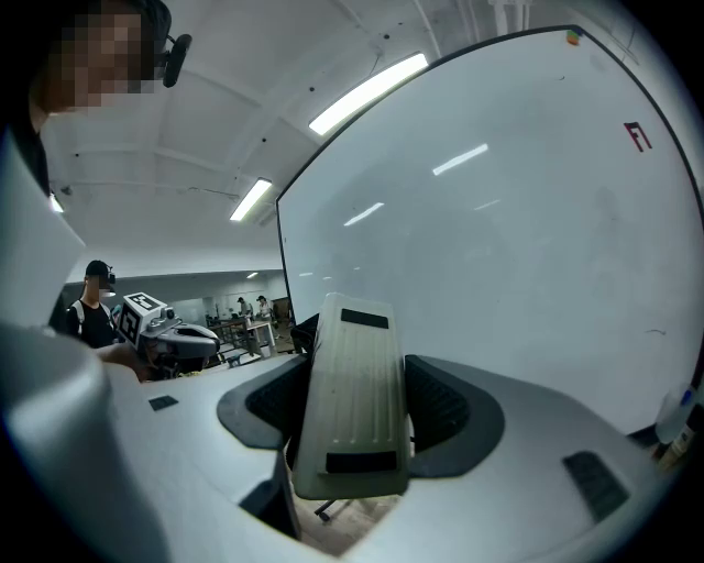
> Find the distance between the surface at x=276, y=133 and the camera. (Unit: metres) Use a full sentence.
The surface at x=276, y=133 appears at a camera distance of 2.099 m.
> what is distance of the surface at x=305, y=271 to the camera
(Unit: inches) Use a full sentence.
Seen from the camera, the surface at x=305, y=271 lies at a depth of 22.4 in.
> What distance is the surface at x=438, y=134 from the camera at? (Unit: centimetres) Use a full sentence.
The distance from the camera to the surface at x=438, y=134 is 25.2 cm.
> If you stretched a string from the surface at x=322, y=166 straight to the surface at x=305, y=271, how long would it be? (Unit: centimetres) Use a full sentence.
A straight line from the surface at x=322, y=166 to the surface at x=305, y=271 would be 35.5 cm long.
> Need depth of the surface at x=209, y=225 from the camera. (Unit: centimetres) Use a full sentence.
Along the camera's viewing axis, the surface at x=209, y=225 is 340.3 cm out.
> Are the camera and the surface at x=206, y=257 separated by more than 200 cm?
Yes
